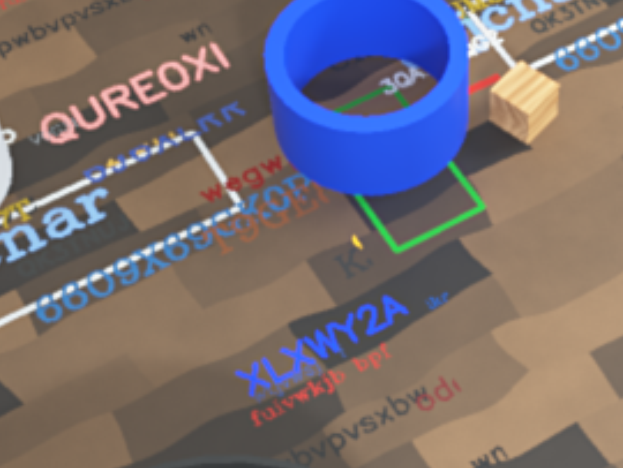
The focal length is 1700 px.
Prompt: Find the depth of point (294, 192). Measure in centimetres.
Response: 79.2 cm

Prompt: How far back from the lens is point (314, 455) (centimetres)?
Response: 71.5 cm

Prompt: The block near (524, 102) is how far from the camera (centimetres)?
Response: 78.3 cm

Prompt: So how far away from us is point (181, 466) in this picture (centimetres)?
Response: 61.1 cm

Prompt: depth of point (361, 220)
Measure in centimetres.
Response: 78.0 cm

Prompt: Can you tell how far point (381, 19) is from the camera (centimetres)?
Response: 81.2 cm

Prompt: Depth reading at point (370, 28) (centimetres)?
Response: 81.8 cm

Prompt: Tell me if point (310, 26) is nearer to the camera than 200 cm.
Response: Yep

